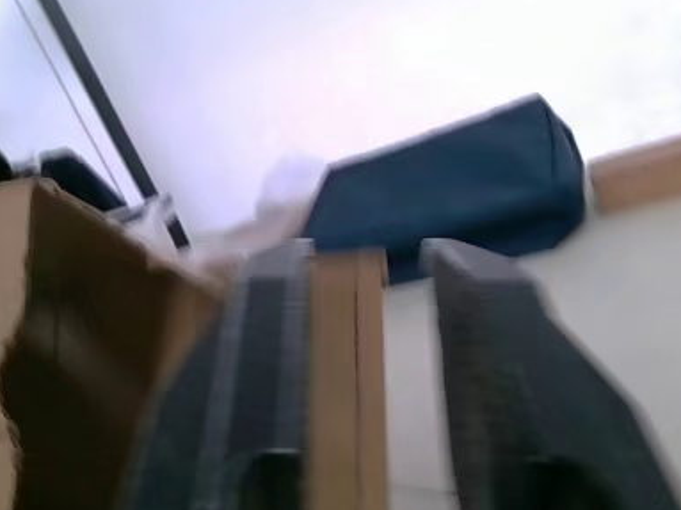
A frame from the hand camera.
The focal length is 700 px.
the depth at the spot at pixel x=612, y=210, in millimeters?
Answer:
About 539 millimeters.
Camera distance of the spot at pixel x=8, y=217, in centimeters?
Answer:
About 17.2 centimeters.
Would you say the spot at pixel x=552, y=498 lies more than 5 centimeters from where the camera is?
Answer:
Yes.
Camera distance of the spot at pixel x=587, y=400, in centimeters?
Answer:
About 7.3 centimeters.
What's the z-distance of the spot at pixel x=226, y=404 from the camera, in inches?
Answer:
About 2.8 inches.
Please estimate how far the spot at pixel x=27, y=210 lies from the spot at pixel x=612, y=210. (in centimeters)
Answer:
About 46.8 centimeters.
